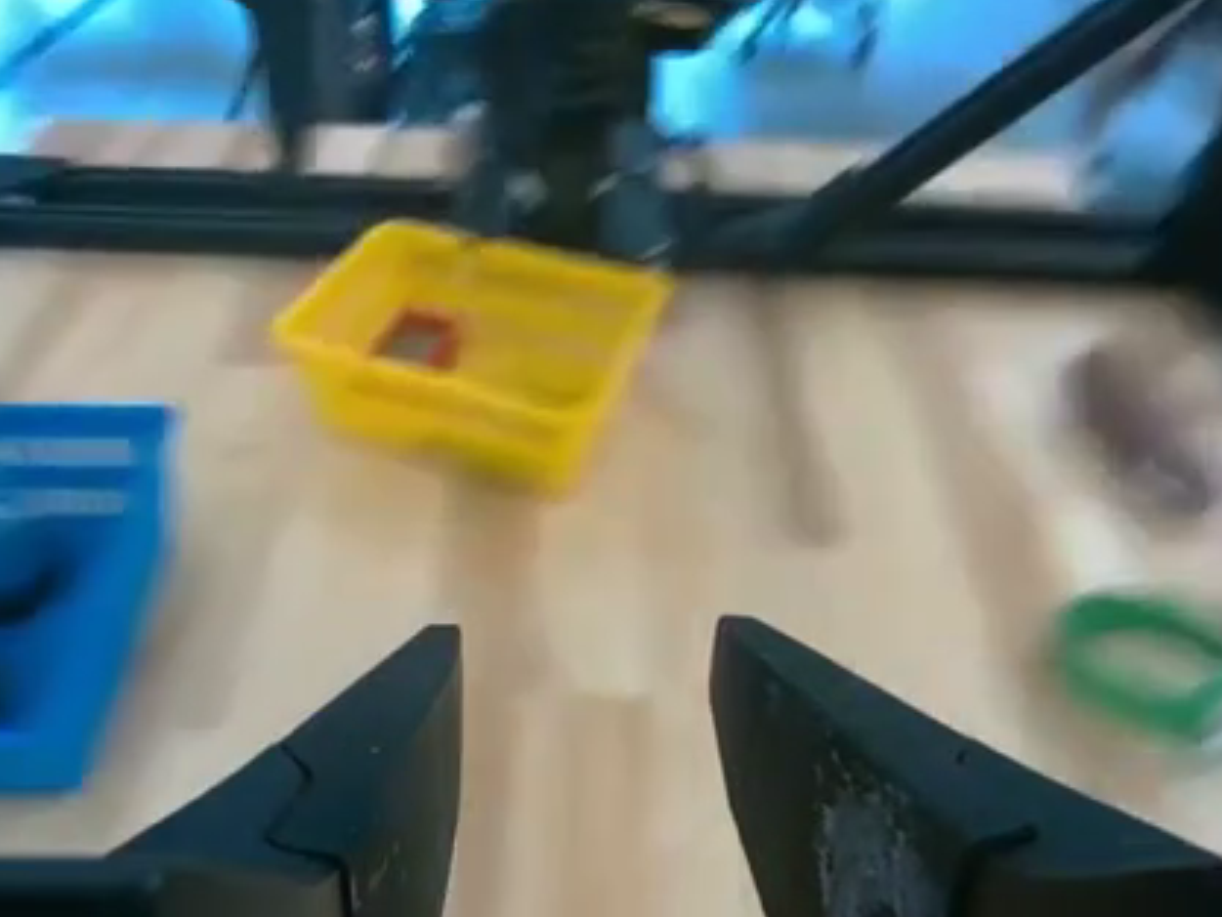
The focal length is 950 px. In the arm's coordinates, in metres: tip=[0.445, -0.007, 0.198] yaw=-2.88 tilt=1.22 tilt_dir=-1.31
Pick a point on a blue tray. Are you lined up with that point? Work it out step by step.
Blue tray: pixel (77, 455)
Where the gripper would land if it went straight down: below the picture
Gap right in the picture ≈ -0.188 m
Gap up in the picture ≈ 0.231 m
Picture right, in the arm's axes = (cos(yaw), sin(yaw)) = (cos(-2.88), sin(-2.88)) = (-0.966, -0.259)
Picture up, in the arm's axes = (-sin(yaw), cos(yaw)) = (0.259, -0.966)
Move = gap right * picture right + gap up * picture up = -0.188 * (-0.966, -0.259) + 0.231 * (0.259, -0.966) = (0.241, -0.174) m
New position = tip + move = (0.445, -0.007) + (0.241, -0.174) = (0.686, -0.181) m
Length of the move = sqrt(0.241^2 + (-0.174)^2) = 0.297 m
Lined up (within 0.02 m)? 0.297 >= 0.02, so no
